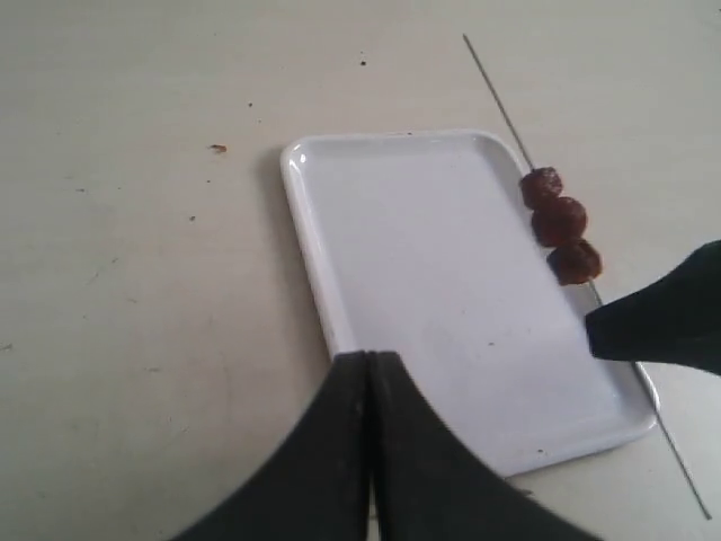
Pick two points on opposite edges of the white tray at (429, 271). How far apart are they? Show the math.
Real size ≈ 26.4 cm
Edge pixels: (351, 135), (548, 464)
Apparent size = √((548 - 351)² + (464 - 135)²) = 383 px
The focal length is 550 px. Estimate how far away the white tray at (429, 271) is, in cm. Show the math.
Distance from the camera = focal length × real size / apparent size = 550 × 26.4 / 383 = 37.9 cm
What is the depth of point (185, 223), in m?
0.358
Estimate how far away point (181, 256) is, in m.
0.343
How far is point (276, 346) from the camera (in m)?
0.318
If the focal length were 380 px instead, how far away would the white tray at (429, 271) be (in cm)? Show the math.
Distance from the camera = focal length × real size / apparent size = 380 × 26.4 / 383 = 26.2 cm
